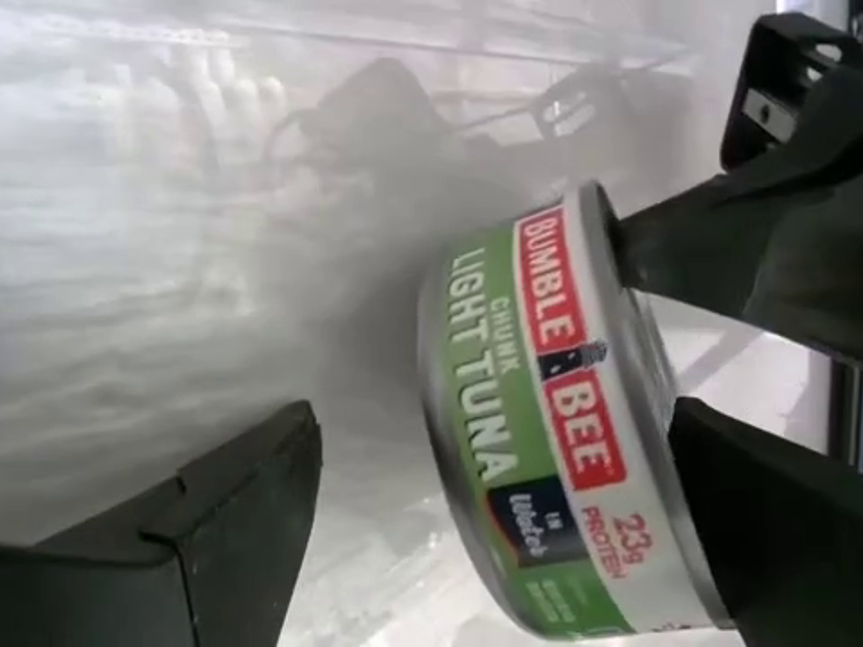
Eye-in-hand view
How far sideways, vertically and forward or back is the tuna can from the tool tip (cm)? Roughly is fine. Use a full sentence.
The arm brings its fingertips to the tuna can by translating the gripper 1 centimetre to the right, 2 centimetres up and 1 centimetre back.
